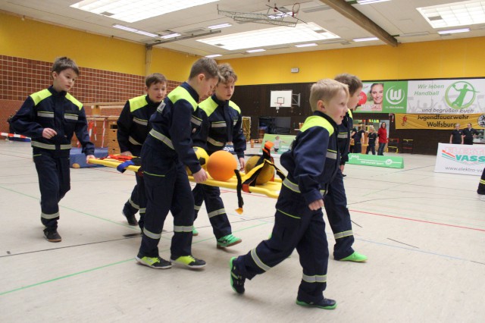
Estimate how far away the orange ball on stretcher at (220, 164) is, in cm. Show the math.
Opposite edges: (206, 164), (238, 164)
True size ≈ 29.1 cm
Apparent size = 238 - 206 = 32 px
Focal length ≈ 380 px
Distance from the camera = focal length * true size / apparent size = 380 * 29.1 / 32 = 345.6 cm
